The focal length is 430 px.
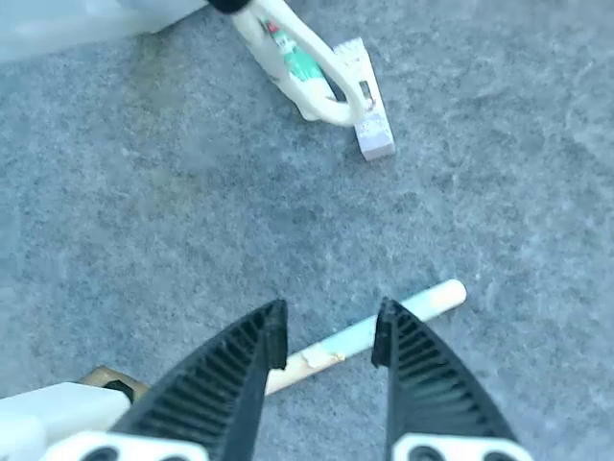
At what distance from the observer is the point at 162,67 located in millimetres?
268

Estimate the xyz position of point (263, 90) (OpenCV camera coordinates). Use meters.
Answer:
(-0.031, -0.079, 0.245)

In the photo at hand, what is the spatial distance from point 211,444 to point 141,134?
227 millimetres

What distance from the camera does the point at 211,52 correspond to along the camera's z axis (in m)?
0.260

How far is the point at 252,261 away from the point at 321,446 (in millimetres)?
95

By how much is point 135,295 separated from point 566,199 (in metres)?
0.224

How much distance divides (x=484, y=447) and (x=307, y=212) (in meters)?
0.160

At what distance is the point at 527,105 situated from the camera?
0.662ft

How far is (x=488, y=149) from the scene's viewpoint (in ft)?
0.667

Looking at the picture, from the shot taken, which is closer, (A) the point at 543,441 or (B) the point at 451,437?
(B) the point at 451,437

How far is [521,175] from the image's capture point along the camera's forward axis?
197mm

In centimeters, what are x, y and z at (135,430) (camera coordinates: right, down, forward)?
(-3.3, 3.6, 7.8)

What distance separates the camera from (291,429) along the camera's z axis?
0.684 feet

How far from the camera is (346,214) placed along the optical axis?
21.8cm

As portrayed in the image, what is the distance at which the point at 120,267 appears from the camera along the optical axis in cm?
25.1

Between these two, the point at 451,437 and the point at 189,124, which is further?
the point at 189,124

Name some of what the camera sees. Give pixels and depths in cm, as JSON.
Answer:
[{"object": "white pen", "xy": [422, 305], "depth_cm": 19.3}]

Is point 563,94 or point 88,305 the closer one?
point 563,94
